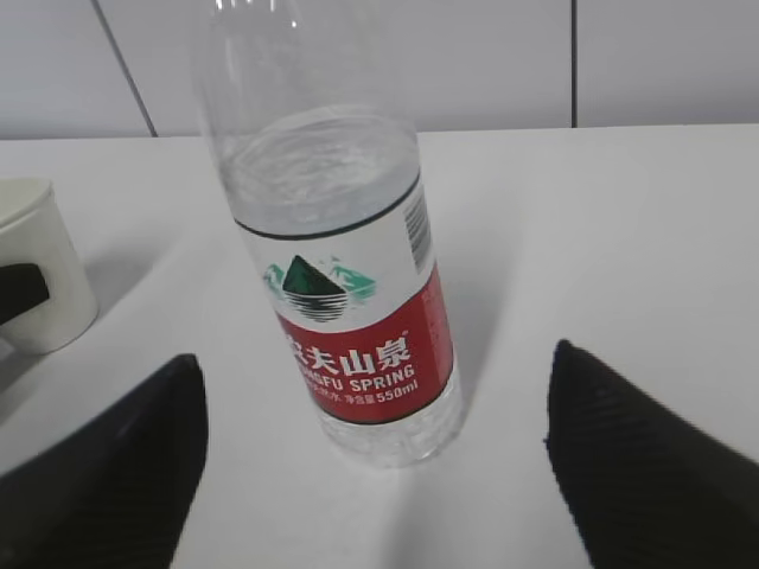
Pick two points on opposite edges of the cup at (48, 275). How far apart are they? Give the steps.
Actual size ≈ 10.6 cm
Opposite edges: (48, 180), (48, 351)
Size in the image = 351 − 180 = 171 px
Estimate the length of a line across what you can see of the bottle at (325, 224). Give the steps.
Actual size ≈ 5.9 cm
Opposite edges: (249, 251), (423, 191)
Size in the image = √((423 − 249)² + (251 − 191)²) = 184 px
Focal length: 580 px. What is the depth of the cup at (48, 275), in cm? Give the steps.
Distance from the camera = focal length × actual size / size in the image = 580 × 10.6 / 171 = 36.0 cm
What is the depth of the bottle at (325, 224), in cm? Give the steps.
Distance from the camera = focal length × actual size / size in the image = 580 × 5.9 / 184 = 18.6 cm
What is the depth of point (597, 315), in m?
0.299
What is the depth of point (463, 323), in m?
0.316
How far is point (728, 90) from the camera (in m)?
0.429
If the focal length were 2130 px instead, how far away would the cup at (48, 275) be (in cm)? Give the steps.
Distance from the camera = focal length × actual size / size in the image = 2130 × 10.6 / 171 = 132.0 cm
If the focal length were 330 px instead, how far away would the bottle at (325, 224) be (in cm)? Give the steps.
Distance from the camera = focal length × actual size / size in the image = 330 × 5.9 / 184 = 10.6 cm
